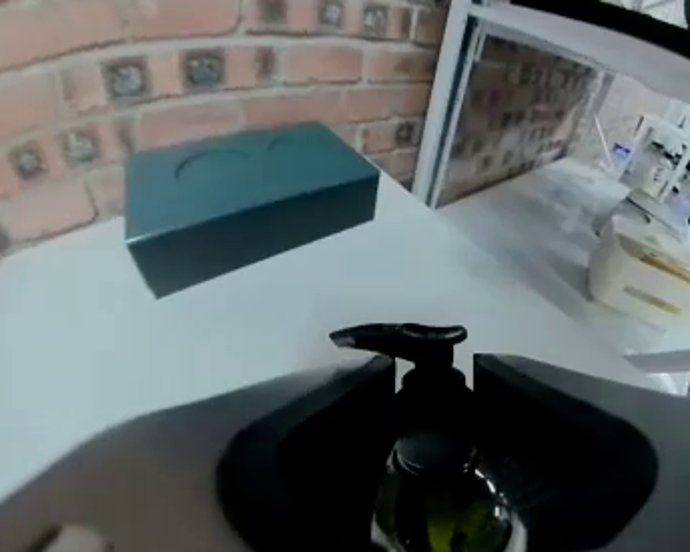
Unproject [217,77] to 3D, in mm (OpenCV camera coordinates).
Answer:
(-149, -202, 286)

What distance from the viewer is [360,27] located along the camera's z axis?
30.9cm

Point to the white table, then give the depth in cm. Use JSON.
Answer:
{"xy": [255, 328], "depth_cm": 25.7}

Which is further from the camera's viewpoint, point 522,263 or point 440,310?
point 522,263

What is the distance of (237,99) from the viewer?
31.5 centimetres

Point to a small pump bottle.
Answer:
[446, 514]

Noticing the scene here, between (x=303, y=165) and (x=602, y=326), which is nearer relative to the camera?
(x=303, y=165)

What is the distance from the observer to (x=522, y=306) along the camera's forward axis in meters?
0.272

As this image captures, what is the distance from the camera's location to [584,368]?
22.5 cm

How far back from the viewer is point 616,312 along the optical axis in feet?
1.350

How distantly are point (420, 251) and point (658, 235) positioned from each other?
1.579 feet

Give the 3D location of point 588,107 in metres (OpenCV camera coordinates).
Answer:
(0.949, -0.658, 0.820)

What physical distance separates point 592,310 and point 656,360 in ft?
0.605

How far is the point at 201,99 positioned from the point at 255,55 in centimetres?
7.6

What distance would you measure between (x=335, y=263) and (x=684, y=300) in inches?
21.51

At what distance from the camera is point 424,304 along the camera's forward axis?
0.900 feet

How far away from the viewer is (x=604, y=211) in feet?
2.188

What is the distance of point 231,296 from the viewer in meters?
0.276

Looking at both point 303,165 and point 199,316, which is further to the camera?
point 303,165
